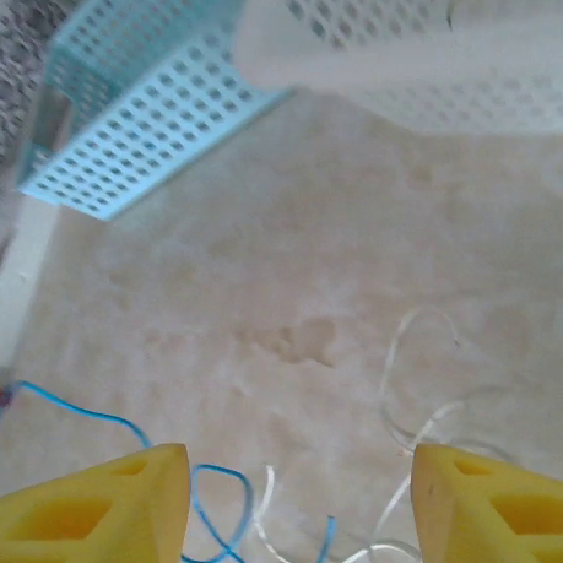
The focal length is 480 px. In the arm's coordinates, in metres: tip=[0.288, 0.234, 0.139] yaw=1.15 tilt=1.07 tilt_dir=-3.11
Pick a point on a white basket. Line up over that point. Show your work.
White basket: at (440, 59)
Spot straight below the gripper: (508, 493)
Error right in the image ≈ 0.035 m (measured parallel to the ground, though from here the point appears left of the landing spot)
Error up in the image ≈ 0.111 m
Image right, in the arm's axes = (cos(yaw), sin(yaw)) = (cos(1.15), sin(1.15)) = (0.408, 0.913)
Image up, in the arm's axes = (-sin(yaw), cos(yaw)) = (-0.913, 0.408)
Move = error right × image right + error up × image up = 0.035 × (0.408, 0.913) + 0.111 × (-0.913, 0.408) = (-0.087, 0.077) m
Target = tip + move = (0.288, 0.234) + (-0.087, 0.077) = (0.201, 0.311) m
Length of the move = √((-0.087)² + 0.077²) = 0.116 m
Lined up already (within 0.02 m)? 0.116 ≥ 0.02, so no
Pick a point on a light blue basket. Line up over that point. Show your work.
Light blue basket: at (146, 90)
Spot straight below the gripper: (508, 493)
Error right in the image ≈ -0.168 m
Error up in the image ≈ 0.259 m
Image right, in the arm's axes = (cos(yaw), sin(yaw)) = (cos(1.15), sin(1.15)) = (0.408, 0.913)
Image up, in the arm's axes = (-sin(yaw), cos(yaw)) = (-0.913, 0.408)
Move = error right × image right + error up × image up = -0.168 × (0.408, 0.913) + 0.259 × (-0.913, 0.408) = (-0.305, -0.048) m
Target = tip + move = (0.288, 0.234) + (-0.305, -0.048) = (-0.017, 0.186) m
Length of the move = √((-0.305)² + (-0.048)²) = 0.309 m
Lined up already (within 0.02 m)? 0.309 ≥ 0.02, so no
